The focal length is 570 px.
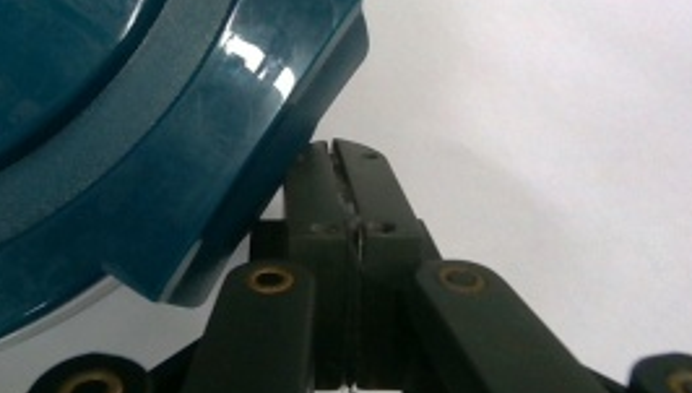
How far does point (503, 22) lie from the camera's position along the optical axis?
157 millimetres

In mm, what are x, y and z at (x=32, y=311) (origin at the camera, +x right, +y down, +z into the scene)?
(-43, 16, 74)

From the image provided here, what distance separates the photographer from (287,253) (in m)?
0.079

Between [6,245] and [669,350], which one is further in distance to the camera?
[669,350]

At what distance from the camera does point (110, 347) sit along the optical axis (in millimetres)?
119

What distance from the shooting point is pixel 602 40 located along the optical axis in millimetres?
161

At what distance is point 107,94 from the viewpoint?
8.3cm

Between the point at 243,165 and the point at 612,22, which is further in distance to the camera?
the point at 612,22

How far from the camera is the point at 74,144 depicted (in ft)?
0.266

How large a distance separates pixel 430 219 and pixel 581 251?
0.130ft

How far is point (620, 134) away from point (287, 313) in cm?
12.6

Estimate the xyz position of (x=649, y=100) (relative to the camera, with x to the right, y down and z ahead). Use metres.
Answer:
(0.081, -0.026, 0.161)

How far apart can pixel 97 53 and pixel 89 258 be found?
1.28 inches

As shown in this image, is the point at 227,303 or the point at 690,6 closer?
the point at 227,303

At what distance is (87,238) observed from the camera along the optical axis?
0.076 metres

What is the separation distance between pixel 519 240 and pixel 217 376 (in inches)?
4.39

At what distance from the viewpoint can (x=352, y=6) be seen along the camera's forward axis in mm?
81

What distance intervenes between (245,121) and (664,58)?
13.5 cm

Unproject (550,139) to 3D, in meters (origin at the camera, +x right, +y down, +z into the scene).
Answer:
(0.053, -0.015, 0.155)

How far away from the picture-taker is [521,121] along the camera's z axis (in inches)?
6.09
